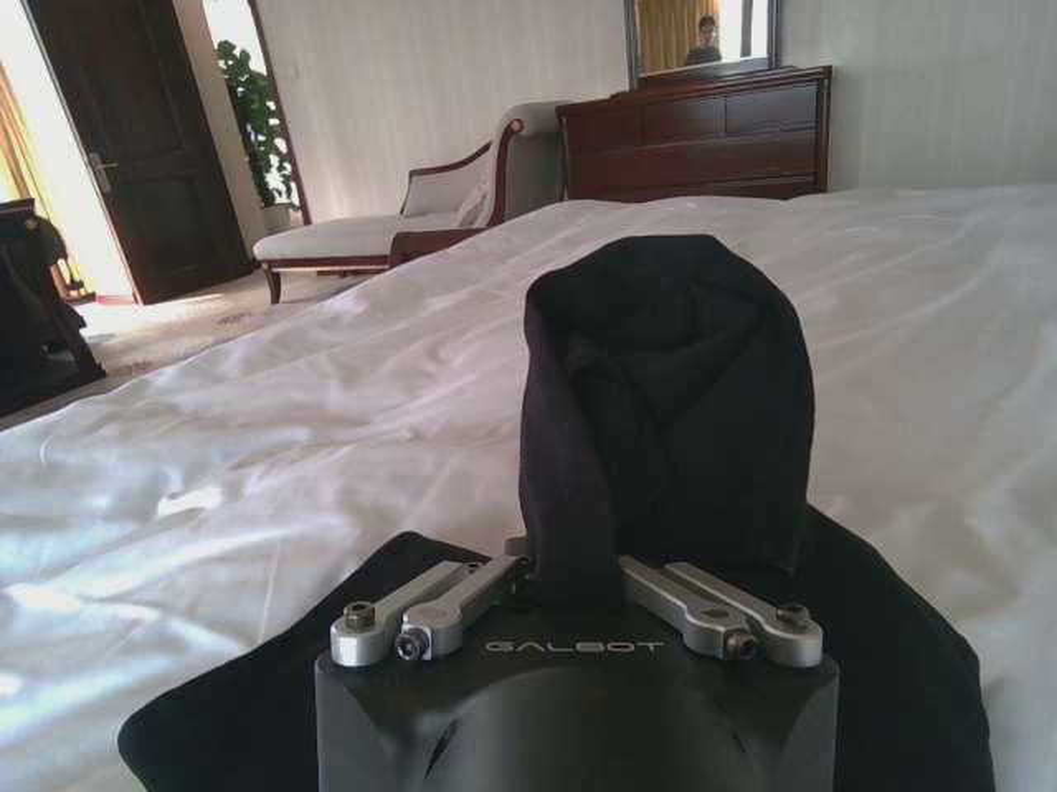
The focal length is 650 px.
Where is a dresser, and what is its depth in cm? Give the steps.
Position in the image: (750, 132)
Opposite edges: (563, 143), (827, 131)
Size in the image = sqrt((827 - 563)^2 + (143 - 131)^2) = 264 px
Real size: about 113.8 cm
Distance from the camera = focal length * real size / size in the image = 650 * 113.8 / 264 = 280.2 cm
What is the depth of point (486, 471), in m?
0.438
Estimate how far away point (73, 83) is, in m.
3.830
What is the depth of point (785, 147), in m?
2.662
